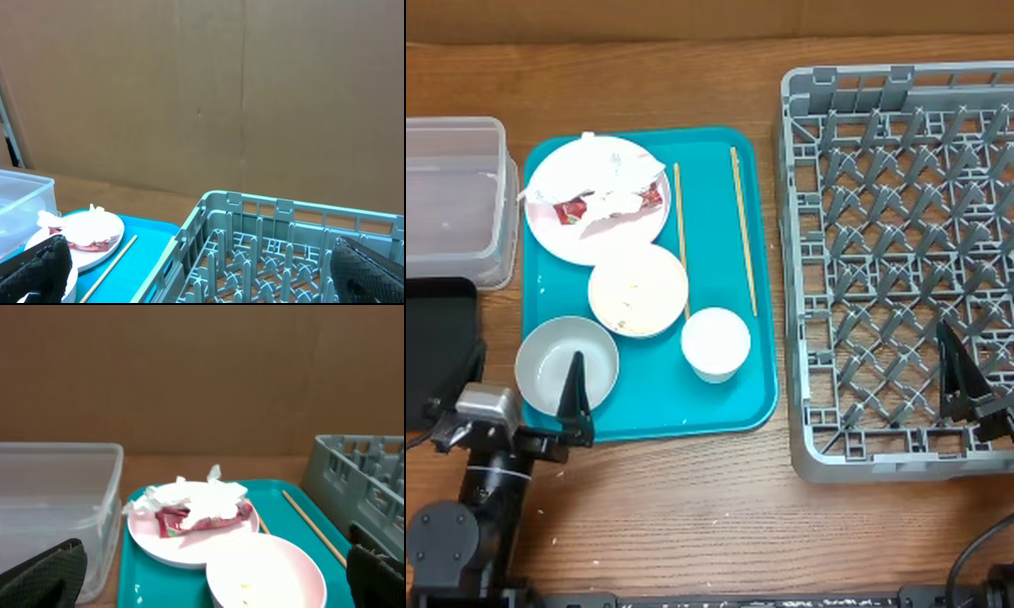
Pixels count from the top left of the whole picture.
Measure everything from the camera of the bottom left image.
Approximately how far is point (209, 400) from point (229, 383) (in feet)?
0.191

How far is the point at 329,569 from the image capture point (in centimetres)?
34.5

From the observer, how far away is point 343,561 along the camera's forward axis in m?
0.351

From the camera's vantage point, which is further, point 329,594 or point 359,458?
point 359,458

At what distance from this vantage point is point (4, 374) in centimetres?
54.9

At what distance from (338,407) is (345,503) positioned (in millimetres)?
318

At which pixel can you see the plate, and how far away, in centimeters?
(191, 547), 36.3 centimeters

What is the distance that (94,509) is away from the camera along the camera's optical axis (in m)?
0.427

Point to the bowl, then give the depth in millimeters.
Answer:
(266, 573), 321 millimeters

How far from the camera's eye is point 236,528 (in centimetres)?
39.7

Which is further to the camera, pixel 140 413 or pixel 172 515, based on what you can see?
pixel 140 413

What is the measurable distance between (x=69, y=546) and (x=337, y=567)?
359 millimetres

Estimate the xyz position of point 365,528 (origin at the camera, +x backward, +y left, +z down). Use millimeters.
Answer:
(-371, -232, 102)

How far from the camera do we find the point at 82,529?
0.253m

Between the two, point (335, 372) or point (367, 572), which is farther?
point (335, 372)

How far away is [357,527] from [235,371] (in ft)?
1.244

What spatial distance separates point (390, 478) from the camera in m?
0.553

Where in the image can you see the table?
(217, 467)

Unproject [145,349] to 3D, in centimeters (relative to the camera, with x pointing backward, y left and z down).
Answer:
(-54.7, 11.1, -21.2)

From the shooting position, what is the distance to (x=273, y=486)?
20.21 inches
